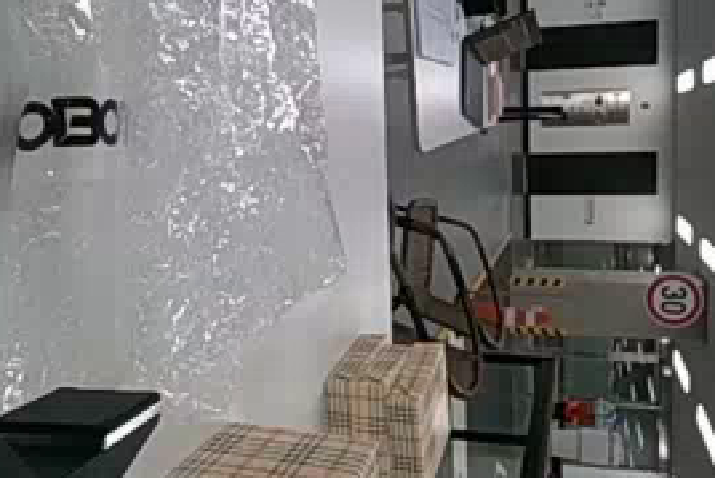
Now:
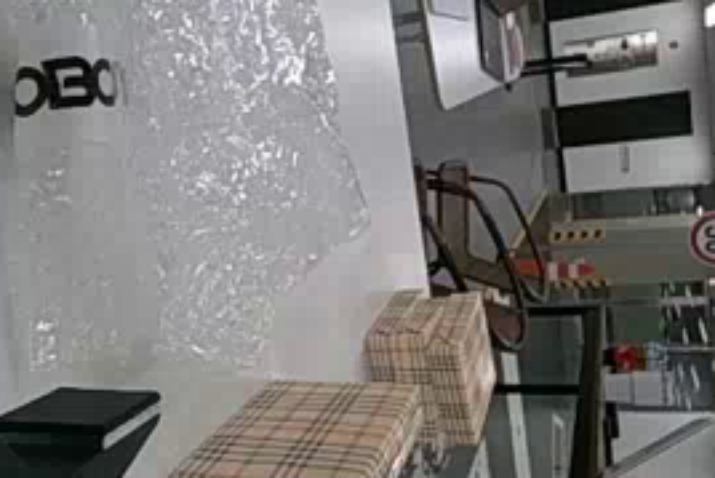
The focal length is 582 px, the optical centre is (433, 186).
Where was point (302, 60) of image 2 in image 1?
[298, 107]
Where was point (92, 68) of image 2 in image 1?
[100, 108]
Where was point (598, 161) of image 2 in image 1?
[564, 211]
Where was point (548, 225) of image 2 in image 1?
[509, 270]
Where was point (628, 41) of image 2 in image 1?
[602, 97]
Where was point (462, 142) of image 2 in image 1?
[435, 184]
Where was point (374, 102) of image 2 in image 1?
[358, 145]
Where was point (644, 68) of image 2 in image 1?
[615, 125]
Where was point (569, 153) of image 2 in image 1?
[536, 200]
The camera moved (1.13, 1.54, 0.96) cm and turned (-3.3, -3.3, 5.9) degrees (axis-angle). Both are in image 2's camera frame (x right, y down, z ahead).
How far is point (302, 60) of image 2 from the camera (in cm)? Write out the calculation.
In image 1: (298, 107)
Lens distortion: small
Without the rotation = (298, 107) rotated by (3.3, 3.3, -5.9) degrees = (323, 86)
Shift in y = 86 - 60 = 26 px
Pixels from centre = 86 - 186 = -100 px
Depth = (focal length * move down - pixels from centre * move ahead) / shift = (582 * 1.54 - (-100) * 0.96) / 26 = (896.28 - (-96)) / 26 = 992.28 / 26 = 38.2 cm
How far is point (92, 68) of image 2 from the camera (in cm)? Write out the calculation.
In image 1: (100, 108)
Lens distortion: small
Without the rotation = (100, 108) rotated by (3.3, 3.3, -5.9) degrees = (133, 109)
Shift in x = 133 - 92 = 41 px
Pixels from centre = 133 - 433 = -300 px
Depth = (focal length * move right - pixels from centre * move ahead) / shift = (582 * 1.13 - (-300) * 0.96) / 41 = (657.66 - (-288)) / 41 = 945.66 / 41 = 23.1 cm
